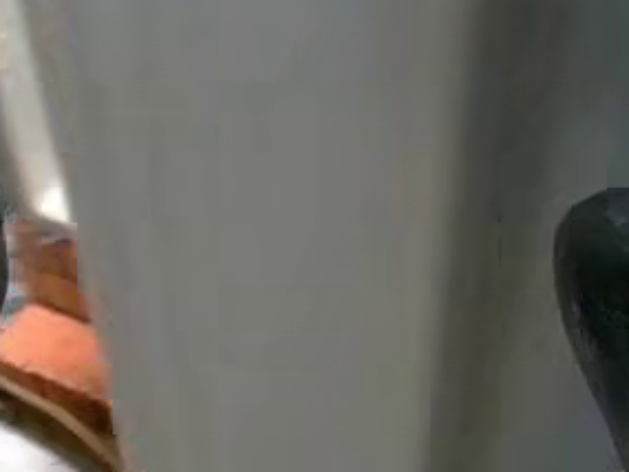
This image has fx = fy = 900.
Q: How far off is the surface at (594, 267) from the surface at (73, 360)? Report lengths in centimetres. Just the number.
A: 96.9
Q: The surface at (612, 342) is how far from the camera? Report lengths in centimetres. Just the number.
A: 9.3
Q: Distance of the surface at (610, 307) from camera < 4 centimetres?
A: no
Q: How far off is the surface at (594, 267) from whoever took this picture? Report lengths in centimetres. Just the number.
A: 9.5
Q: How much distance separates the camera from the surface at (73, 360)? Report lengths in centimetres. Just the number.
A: 100.6
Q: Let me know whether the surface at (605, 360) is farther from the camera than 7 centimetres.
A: yes
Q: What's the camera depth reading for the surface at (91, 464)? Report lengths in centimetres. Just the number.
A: 98.1
